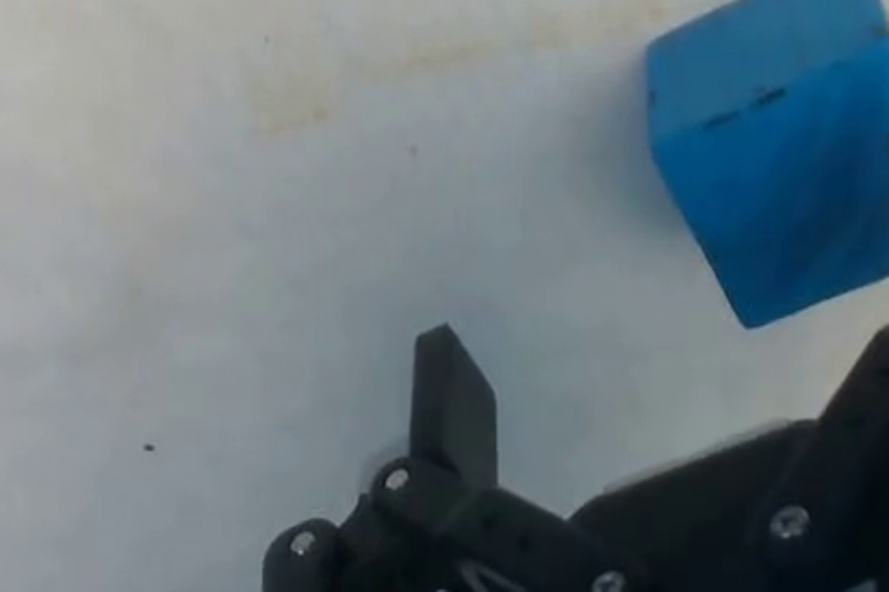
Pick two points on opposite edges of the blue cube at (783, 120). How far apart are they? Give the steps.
Real size ≈ 6.8 cm
Edges: (736, 0), (851, 290)
Apparent size = √((851 − 736)² + (290 − 0)²) = 312 px
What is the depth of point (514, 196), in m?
0.322
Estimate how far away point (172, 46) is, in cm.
30.6
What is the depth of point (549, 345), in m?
0.348
